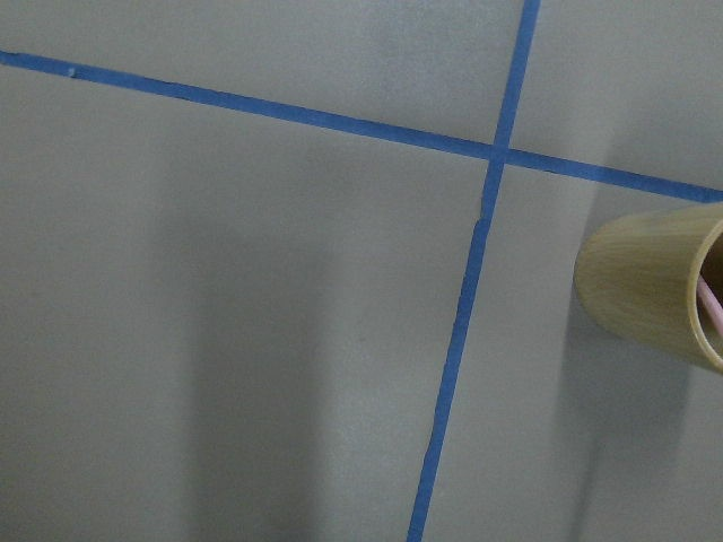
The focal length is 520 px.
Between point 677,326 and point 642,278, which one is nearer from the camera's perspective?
point 677,326

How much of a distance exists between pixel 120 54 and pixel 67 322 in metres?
0.184

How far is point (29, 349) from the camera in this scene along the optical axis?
0.359m

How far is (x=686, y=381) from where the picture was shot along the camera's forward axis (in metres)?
0.349

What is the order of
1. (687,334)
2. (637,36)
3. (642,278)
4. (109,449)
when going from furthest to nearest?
(109,449), (637,36), (642,278), (687,334)

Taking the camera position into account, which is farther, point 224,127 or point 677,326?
point 224,127

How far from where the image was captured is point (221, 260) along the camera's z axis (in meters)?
0.352

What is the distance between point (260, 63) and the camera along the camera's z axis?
0.345 m

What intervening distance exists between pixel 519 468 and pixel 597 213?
0.587ft

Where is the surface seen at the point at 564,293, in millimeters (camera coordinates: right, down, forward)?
(134, 16, 348)

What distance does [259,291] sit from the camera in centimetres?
35.3

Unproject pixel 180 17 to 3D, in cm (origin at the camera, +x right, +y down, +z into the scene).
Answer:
(-12.1, -16.6, 34.4)

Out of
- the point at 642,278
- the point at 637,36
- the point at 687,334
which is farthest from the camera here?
the point at 637,36

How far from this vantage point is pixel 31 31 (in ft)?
1.139

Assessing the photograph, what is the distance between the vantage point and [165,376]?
35.8 centimetres

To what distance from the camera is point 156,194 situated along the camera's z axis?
13.81 inches

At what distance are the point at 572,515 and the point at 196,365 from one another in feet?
0.908

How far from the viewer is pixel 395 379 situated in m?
0.354

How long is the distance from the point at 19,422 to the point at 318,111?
0.298 metres

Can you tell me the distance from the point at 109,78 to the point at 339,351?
9.39 inches

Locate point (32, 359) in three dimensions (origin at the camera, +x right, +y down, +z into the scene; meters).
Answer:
(-0.228, 0.062, 0.359)

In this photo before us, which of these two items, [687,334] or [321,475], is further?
[321,475]

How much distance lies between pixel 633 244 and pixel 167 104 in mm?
299
